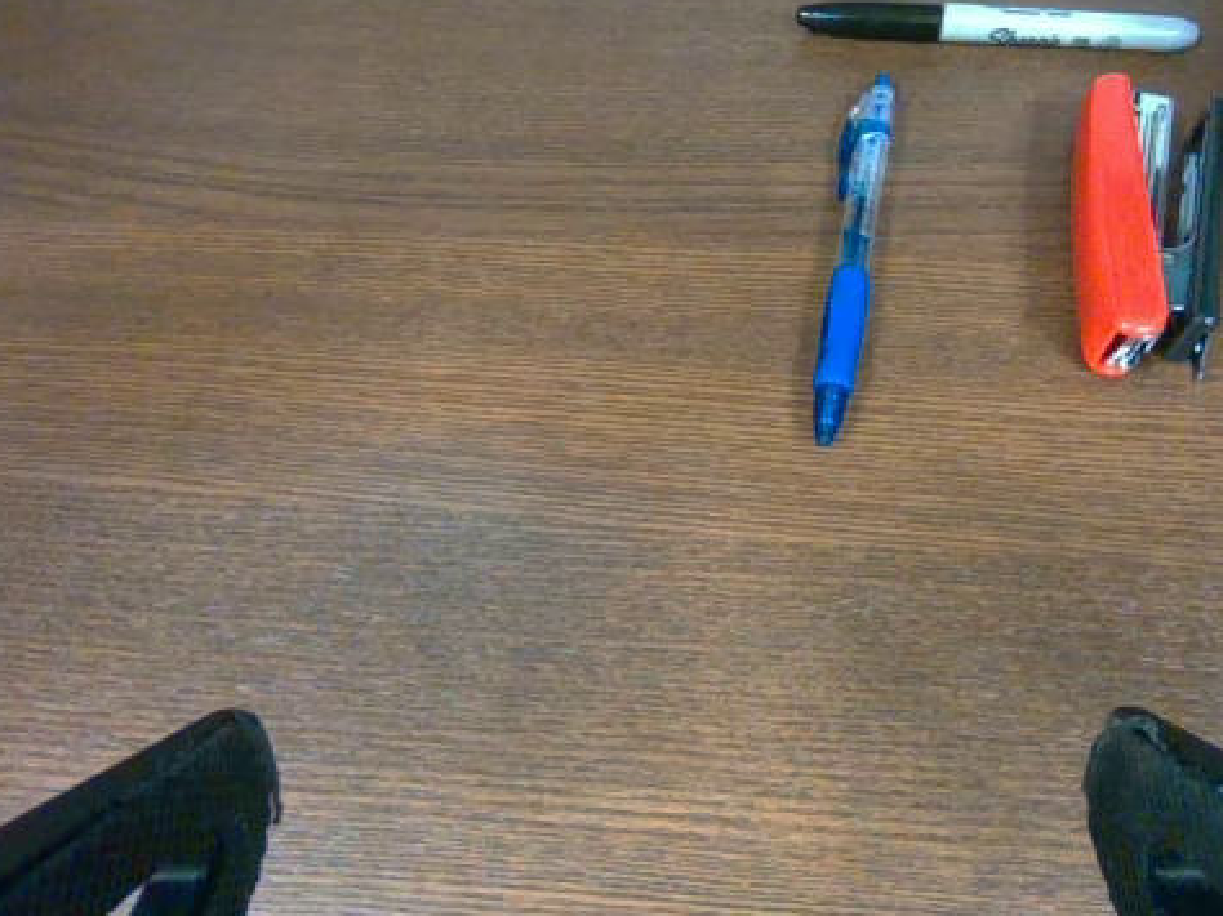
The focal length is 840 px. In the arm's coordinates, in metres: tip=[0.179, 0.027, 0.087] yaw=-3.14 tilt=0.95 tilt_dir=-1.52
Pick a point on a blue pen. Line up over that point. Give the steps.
Blue pen: at (863, 143)
Going straight down, the gripper lands at: (711, 825)
Error right in the picture ~ 0.048 m
Error up in the picture ~ 0.199 m
Picture right, in the arm's axes = (cos(yaw), sin(yaw)) = (cos(-3.14), sin(-3.14)) = (-1.000, -0.002)
Picture up, in the arm's axes = (-sin(yaw), cos(yaw)) = (0.002, -1.000)
Move = error right * picture right + error up * picture up = 0.048 * (-1.000, -0.002) + 0.199 * (0.002, -1.000) = (-0.048, -0.199) m
Goal = tip + move = (0.179, 0.027) + (-0.048, -0.199) = (0.131, -0.172) m
Length of the move = sqrt((-0.048)**2 + (-0.199)**2) = 0.205 m
Lined up to begin with (within 0.02 m)? 0.205 >= 0.02, so no
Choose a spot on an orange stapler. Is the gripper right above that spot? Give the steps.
Orange stapler: at (1144, 256)
Going straight down, the gripper lands at: (711, 825)
Error right in the picture ~ 0.117 m
Error up in the picture ~ 0.139 m
Picture right, in the arm's axes = (cos(yaw), sin(yaw)) = (cos(-3.14), sin(-3.14)) = (-1.000, -0.002)
Picture up, in the arm's axes = (-sin(yaw), cos(yaw)) = (0.002, -1.000)
Move = error right * picture right + error up * picture up = 0.117 * (-1.000, -0.002) + 0.139 * (0.002, -1.000) = (-0.117, -0.139) m
Goal = tip + move = (0.179, 0.027) + (-0.117, -0.139) = (0.062, -0.112) m
Length of the move = sqrt((-0.117)**2 + (-0.139)**2) = 0.182 m
Lined up (within 0.02 m)? 0.182 >= 0.02, so no
